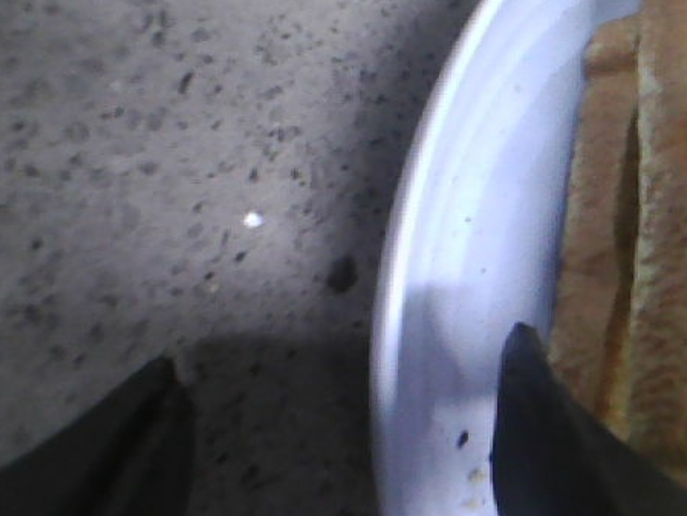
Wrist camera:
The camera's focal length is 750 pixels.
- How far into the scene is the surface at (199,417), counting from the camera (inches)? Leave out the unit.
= 5.4
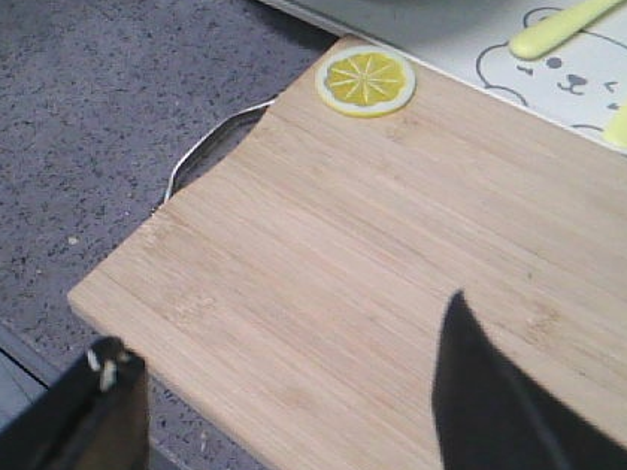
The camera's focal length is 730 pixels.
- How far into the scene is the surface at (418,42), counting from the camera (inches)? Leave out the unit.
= 18.5
